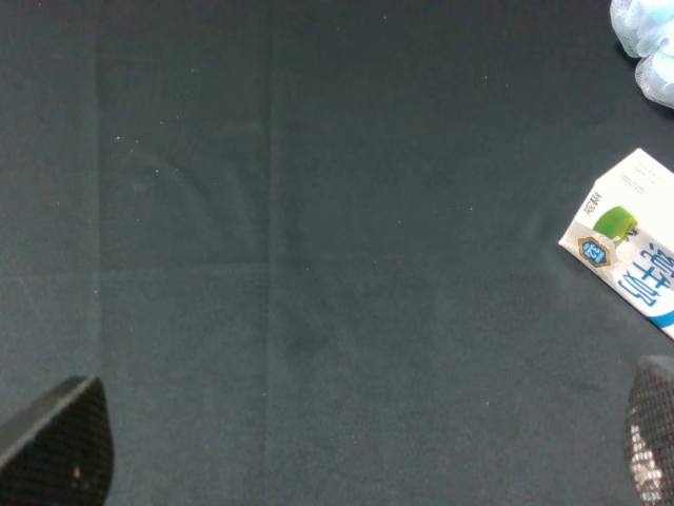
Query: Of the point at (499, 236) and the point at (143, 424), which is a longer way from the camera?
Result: the point at (499, 236)
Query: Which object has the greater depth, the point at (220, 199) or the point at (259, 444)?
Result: the point at (220, 199)
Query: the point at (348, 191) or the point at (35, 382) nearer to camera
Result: the point at (35, 382)
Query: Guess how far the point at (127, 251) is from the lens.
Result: 0.394 m
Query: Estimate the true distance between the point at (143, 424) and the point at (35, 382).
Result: 0.066 m
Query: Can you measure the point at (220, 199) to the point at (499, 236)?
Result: 0.180 m
